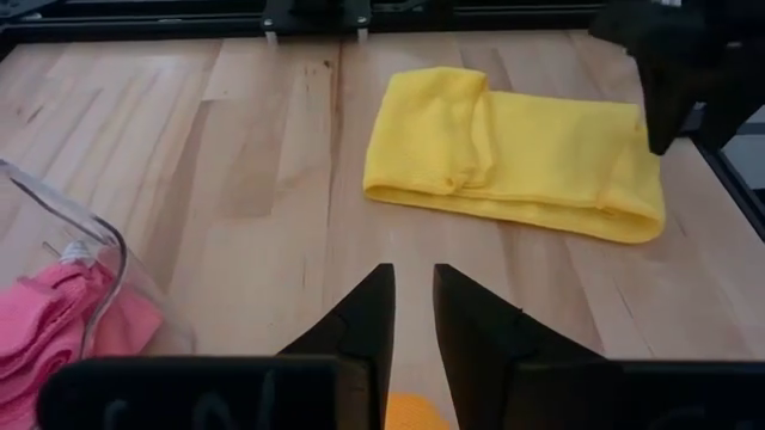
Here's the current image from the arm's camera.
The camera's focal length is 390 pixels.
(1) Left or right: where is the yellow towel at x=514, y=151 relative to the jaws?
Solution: right
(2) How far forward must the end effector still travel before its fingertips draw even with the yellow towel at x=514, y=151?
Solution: roughly 0.233 meters
